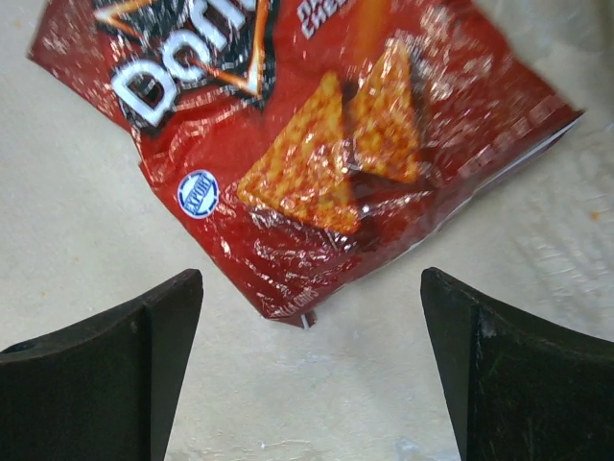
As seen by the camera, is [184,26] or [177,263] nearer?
[184,26]

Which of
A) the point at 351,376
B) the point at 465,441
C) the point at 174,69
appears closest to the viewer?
the point at 465,441

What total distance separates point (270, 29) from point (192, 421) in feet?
0.72

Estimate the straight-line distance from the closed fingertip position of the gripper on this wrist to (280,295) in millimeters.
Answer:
39

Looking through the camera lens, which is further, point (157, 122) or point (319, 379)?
point (319, 379)

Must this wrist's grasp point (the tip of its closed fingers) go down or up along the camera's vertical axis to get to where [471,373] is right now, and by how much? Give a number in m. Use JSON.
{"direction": "down", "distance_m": 0.022}

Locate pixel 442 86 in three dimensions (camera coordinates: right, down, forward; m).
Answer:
(0.051, -0.059, 0.148)

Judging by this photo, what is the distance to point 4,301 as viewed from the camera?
0.767ft

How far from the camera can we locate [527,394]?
0.249 feet

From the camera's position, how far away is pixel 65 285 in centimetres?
22.5

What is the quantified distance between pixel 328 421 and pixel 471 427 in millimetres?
127

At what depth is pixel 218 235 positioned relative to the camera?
188mm

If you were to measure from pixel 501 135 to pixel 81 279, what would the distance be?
23.5 cm

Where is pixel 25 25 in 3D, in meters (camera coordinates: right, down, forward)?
(-0.158, -0.115, 0.205)

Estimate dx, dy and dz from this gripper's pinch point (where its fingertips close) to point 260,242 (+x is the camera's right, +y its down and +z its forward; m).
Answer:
(-0.024, -0.012, 0.032)

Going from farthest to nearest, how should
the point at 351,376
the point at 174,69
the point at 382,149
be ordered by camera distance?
the point at 351,376
the point at 174,69
the point at 382,149

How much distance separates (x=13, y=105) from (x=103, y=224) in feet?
0.28

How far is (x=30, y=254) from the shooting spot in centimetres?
22.6

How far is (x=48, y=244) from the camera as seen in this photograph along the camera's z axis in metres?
0.22

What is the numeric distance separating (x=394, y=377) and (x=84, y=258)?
191mm

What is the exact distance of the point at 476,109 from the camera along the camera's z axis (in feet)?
0.48

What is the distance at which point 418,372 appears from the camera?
20.1 centimetres

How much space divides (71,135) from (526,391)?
0.793 ft

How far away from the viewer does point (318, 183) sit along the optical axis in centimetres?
16.7

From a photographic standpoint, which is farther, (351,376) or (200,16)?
(351,376)

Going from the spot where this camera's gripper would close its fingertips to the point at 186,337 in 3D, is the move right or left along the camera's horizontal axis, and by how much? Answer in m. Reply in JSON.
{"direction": "left", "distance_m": 0.043}

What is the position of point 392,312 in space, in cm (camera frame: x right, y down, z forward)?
(4.2, 4.1, 19.8)
